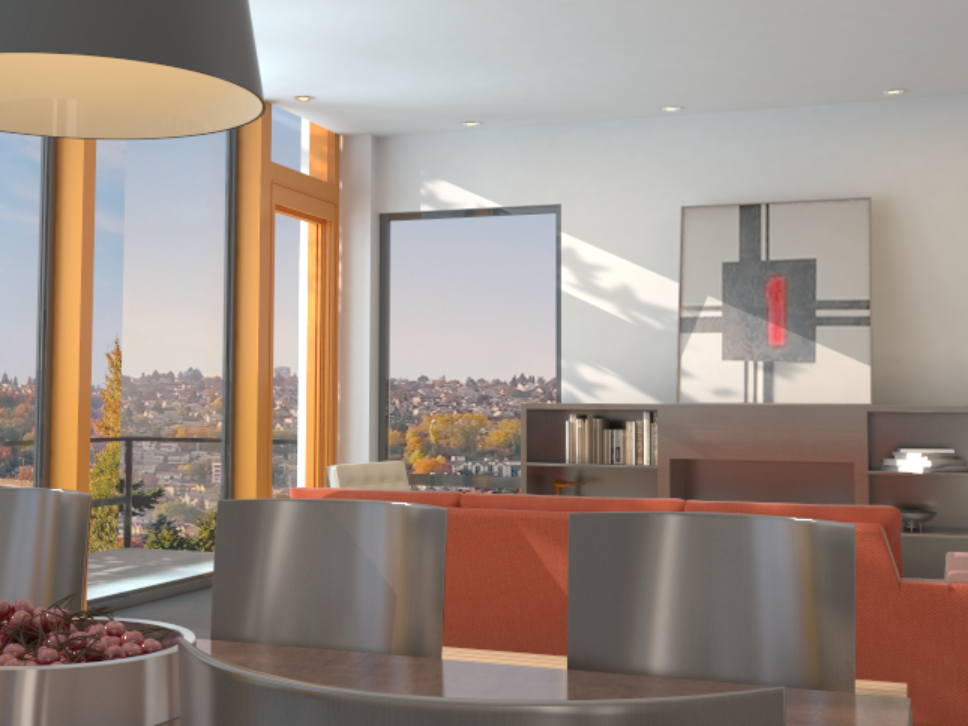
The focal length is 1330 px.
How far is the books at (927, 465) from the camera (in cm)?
800.2
